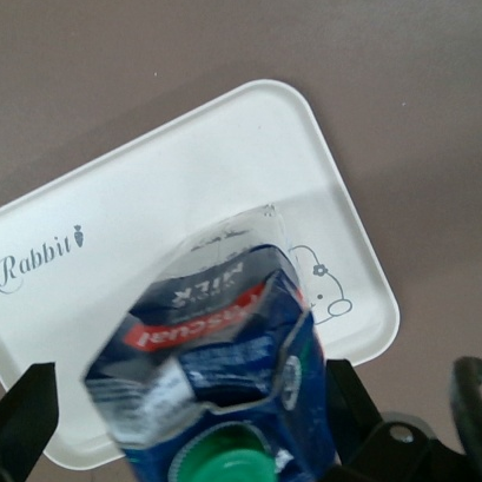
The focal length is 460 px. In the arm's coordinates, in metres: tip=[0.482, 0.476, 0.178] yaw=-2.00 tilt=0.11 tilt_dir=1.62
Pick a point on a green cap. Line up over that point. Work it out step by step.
Green cap: at (231, 454)
Where the gripper would land: (192, 368)
Gap right in the picture ≈ 0.017 m
Gap up in the picture ≈ -0.001 m
Picture right, in the arm's axes = (cos(yaw), sin(yaw)) = (cos(-2.00), sin(-2.00)) = (-0.416, -0.909)
Picture up, in the arm's axes = (-sin(yaw), cos(yaw)) = (0.909, -0.416)
Move = gap right * picture right + gap up * picture up = 0.017 * (-0.416, -0.909) + (-0.001) * (0.909, -0.416) = (-0.008, -0.015) m
Target = tip + move = (0.482, 0.476) + (-0.008, -0.015) = (0.474, 0.461) m
Distance to move = sqrt((-0.008)^2 + (-0.015)^2) = 0.017 m
Lined up to begin with (within 0.02 m)? 0.017 < 0.02, so yes
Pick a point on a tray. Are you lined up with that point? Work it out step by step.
Tray: at (43, 276)
Where the gripper would land: (192, 368)
Gap right in the picture ≈ -0.140 m
Gap up in the picture ≈ -0.025 m (as if seen from straight overhead; perspective puts the point's pixel above the landing spot)
Picture right, in the arm's axes = (cos(yaw), sin(yaw)) = (cos(-2.00), sin(-2.00)) = (-0.416, -0.909)
Picture up, in the arm's axes = (-sin(yaw), cos(yaw)) = (0.909, -0.416)
Move = gap right * picture right + gap up * picture up = -0.140 * (-0.416, -0.909) + (-0.025) * (0.909, -0.416) = (0.036, 0.138) m
Target = tip + move = (0.482, 0.476) + (0.036, 0.138) = (0.518, 0.614) m
Distance to move = sqrt(0.036^2 + 0.138^2) = 0.143 m
Lined up (within 0.02 m)? 0.143 >= 0.02, so no
